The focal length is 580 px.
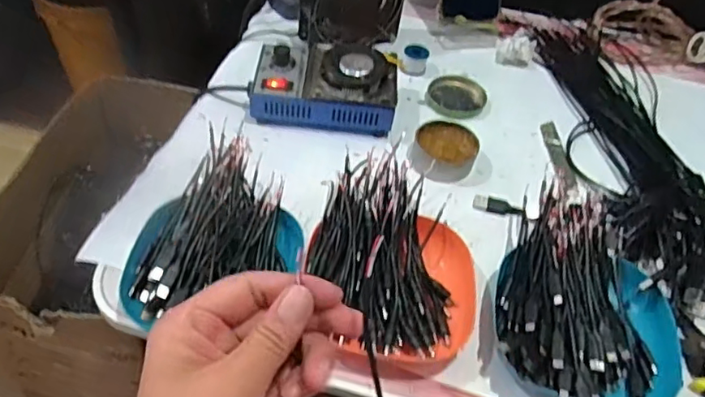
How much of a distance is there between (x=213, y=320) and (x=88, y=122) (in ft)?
2.571

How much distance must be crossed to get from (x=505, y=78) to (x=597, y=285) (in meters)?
0.309

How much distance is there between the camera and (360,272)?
0.466 metres

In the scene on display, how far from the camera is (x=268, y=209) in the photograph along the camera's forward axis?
1.627 ft

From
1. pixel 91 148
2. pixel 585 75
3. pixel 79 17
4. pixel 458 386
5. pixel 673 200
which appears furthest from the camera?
pixel 79 17

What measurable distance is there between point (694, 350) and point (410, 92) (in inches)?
14.61

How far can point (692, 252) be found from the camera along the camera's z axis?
20.89 inches

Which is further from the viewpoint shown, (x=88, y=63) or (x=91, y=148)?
(x=88, y=63)

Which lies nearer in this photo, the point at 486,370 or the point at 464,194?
the point at 486,370

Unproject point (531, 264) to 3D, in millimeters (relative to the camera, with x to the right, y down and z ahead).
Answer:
(145, 54, 480)

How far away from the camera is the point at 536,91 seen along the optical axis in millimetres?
693

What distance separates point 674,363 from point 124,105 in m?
0.871

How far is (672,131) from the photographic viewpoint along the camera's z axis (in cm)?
66.5

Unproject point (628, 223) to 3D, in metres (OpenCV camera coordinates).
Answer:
(0.249, 0.023, 0.541)

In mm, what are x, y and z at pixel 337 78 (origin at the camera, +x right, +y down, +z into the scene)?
(-16, -124, 598)

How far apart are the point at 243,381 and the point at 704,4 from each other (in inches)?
30.25

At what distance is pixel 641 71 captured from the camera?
71.7cm

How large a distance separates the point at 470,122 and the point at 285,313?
44.0 centimetres

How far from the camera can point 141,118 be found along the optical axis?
100.5 centimetres

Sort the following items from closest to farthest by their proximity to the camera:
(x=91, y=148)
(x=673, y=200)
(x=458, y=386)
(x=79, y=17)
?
(x=458, y=386), (x=673, y=200), (x=91, y=148), (x=79, y=17)

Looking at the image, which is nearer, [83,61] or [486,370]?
[486,370]

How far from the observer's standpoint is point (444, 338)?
459 mm

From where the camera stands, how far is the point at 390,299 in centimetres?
45.9
